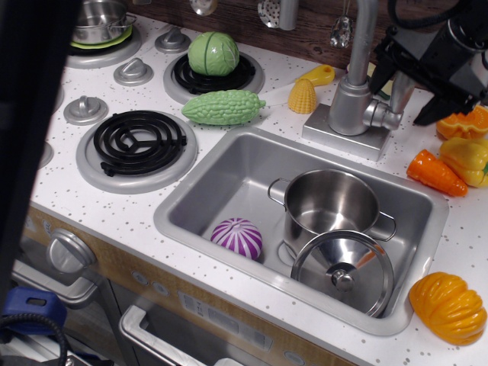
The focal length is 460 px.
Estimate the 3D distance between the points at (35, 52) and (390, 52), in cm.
34.4
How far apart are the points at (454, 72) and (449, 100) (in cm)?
3.1
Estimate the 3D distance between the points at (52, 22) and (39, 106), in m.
0.025
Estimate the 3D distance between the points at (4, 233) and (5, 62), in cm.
6.0
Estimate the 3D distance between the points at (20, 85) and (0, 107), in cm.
0.8
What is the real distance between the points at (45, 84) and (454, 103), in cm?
36.2
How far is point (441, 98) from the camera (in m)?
0.410
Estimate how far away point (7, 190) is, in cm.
14.3
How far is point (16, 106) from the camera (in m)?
0.130
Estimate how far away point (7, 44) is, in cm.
11.9
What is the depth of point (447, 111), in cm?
41.1
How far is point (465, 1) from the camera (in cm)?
36.9
